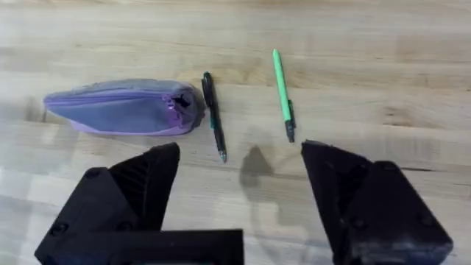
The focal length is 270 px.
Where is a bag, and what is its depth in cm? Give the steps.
Pixel: (121, 107)
Edges: (45, 107), (204, 107)
Size in pixels = 204 - 45 = 159 px
Real size ≈ 22.7 cm
Distance = focal length * real size / size in pixels = 270 * 22.7 / 159 = 38.5 cm
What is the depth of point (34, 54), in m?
0.51
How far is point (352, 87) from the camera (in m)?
0.39
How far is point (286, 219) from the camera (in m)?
0.39
